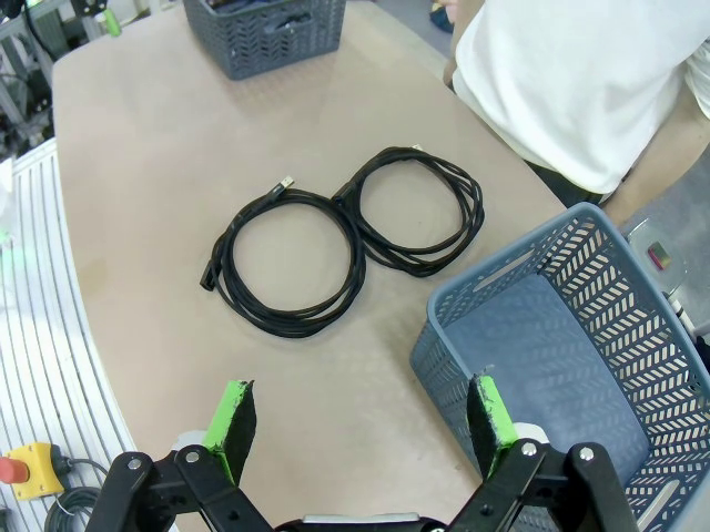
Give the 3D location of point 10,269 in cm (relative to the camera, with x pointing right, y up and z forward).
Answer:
(-62.8, 0.9, 53.5)

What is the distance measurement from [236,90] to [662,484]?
29.77 inches

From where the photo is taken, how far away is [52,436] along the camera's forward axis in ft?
1.415

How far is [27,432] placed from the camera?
0.424m

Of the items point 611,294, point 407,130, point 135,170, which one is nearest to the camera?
point 611,294

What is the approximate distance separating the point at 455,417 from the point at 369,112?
425 millimetres

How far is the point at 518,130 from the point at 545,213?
0.413 feet

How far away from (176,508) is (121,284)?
0.392 metres

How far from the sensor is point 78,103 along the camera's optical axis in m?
0.536

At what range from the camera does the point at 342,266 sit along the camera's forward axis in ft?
1.433

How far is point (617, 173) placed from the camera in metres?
0.485

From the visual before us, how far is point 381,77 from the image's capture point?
59.0 centimetres

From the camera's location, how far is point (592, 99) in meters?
0.425

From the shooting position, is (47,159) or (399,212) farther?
(47,159)

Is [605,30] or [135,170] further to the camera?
[135,170]

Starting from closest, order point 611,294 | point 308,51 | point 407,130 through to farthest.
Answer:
point 611,294 → point 407,130 → point 308,51

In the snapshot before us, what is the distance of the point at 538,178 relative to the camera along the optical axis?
0.522m

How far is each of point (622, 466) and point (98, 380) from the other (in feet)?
2.254

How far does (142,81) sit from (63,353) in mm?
462

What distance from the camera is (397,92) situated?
22.65 inches

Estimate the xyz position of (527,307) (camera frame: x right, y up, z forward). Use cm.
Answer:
(19.7, -3.7, 42.9)

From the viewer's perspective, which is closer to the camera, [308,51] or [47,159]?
[308,51]

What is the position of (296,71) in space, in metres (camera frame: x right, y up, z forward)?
(-0.094, 0.326, 0.583)
